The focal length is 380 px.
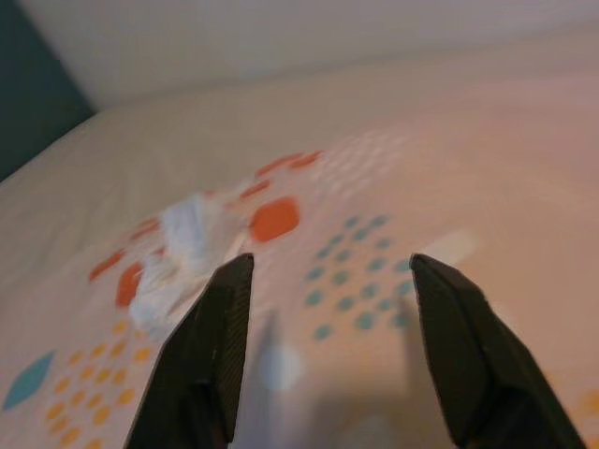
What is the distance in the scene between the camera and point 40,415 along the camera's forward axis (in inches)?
6.26

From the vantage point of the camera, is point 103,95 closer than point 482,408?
No

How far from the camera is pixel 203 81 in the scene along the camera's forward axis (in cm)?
84.0

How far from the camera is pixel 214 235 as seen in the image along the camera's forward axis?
0.193 m

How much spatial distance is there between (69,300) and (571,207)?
25.1 cm

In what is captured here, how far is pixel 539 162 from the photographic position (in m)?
0.170

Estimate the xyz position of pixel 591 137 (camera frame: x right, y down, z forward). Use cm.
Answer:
(13.3, -3.8, 17.2)

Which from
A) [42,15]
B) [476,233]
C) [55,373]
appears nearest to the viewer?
[476,233]

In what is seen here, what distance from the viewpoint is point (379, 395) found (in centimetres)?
12.3

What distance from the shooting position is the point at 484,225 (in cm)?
15.4

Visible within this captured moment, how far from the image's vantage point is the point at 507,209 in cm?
15.6

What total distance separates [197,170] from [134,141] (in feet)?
0.874

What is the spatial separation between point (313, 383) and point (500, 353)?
7.6 centimetres

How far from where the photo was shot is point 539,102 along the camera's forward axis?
7.88 inches

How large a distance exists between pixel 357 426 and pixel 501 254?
0.267 ft

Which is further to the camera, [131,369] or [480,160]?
[480,160]

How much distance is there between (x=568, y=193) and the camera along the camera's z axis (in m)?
0.154

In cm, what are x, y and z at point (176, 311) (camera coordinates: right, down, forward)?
(-5.4, 4.0, 16.6)

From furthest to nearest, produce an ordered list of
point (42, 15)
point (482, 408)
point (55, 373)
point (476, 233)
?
1. point (42, 15)
2. point (55, 373)
3. point (476, 233)
4. point (482, 408)

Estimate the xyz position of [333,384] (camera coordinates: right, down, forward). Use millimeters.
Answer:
(12, 56, 129)

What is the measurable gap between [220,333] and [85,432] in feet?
0.374

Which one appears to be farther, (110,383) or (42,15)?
(42,15)
